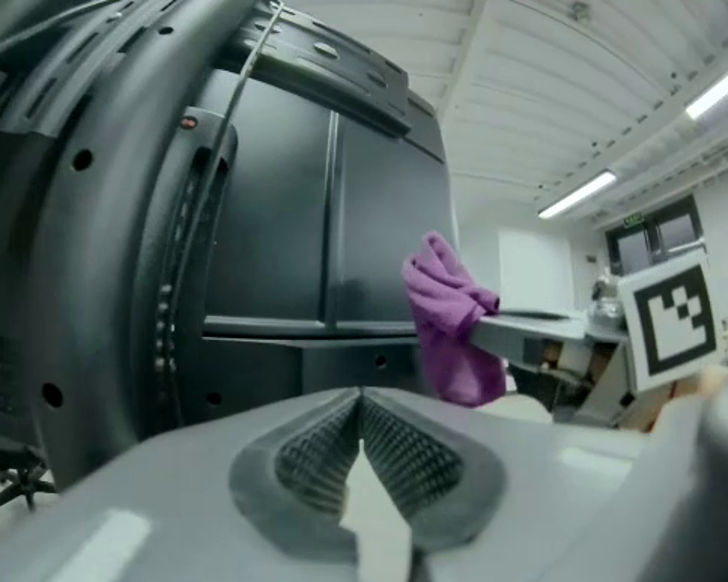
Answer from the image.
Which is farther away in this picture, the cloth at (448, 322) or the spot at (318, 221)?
the spot at (318, 221)

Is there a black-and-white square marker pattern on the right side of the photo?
Yes, there is.

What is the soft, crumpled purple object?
It is a piece of purple cloth.

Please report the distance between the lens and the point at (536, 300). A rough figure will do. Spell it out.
two hundred ninety-seven centimetres

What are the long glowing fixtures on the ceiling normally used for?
Lighting the room

